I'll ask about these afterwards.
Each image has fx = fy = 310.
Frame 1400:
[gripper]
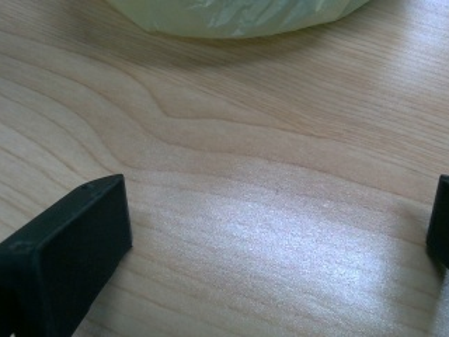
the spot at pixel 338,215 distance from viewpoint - 9.8 centimeters
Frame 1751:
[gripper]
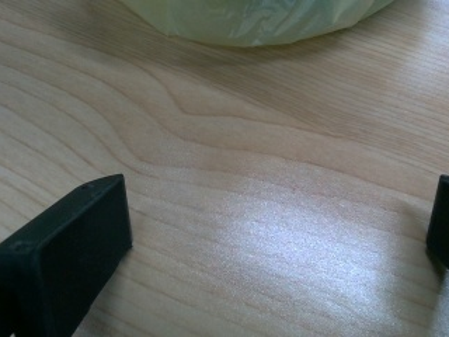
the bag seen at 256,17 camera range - 11.7 centimeters
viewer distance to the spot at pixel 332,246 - 9.4 centimeters
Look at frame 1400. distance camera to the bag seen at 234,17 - 10.9 centimeters
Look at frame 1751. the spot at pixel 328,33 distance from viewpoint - 13.4 centimeters
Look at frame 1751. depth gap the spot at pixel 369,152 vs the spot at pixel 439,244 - 2.7 centimeters
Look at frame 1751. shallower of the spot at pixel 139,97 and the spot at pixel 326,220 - the spot at pixel 326,220
